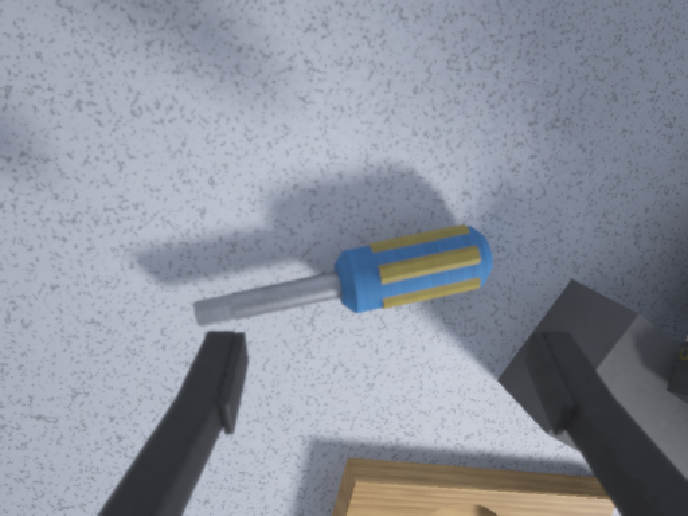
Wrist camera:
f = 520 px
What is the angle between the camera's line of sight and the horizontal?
70 degrees

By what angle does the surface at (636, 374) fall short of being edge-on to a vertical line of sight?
90 degrees

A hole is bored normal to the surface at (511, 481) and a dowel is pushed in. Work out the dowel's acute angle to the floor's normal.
90 degrees

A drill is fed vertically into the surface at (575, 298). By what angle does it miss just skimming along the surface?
0 degrees

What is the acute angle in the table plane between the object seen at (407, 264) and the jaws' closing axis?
9 degrees

